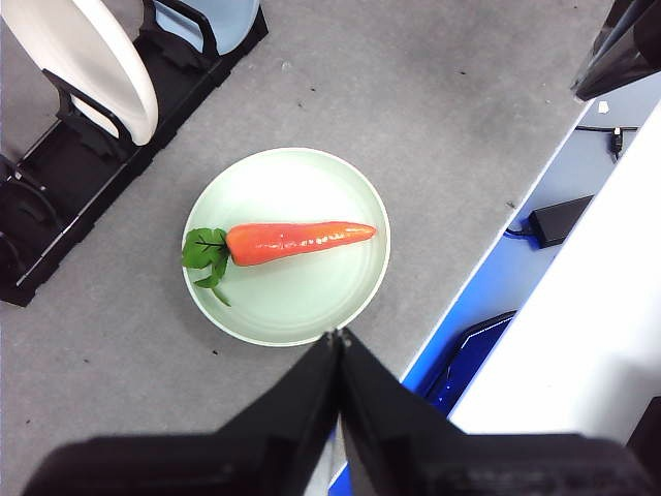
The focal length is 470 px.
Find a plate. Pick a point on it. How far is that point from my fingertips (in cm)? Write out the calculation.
Where the fingertips would meet: at (337, 343), depth ≈ 13.3 cm
Plate: at (287, 300), depth ≈ 44.6 cm
Ahead = object depth − fingertip depth = 44.6 − 13.3 = 31.3 cm
Right of the fingertips ≈ -4.8 cm
Down from the fingertips ≈ 2.2 cm
Total distance = √(ahead² + right² + down²) = √(31.3² + (-4.8)² + 2.2²) = 31.7 cm
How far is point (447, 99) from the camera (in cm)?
50.6
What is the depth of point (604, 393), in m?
0.357
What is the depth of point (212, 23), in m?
0.504
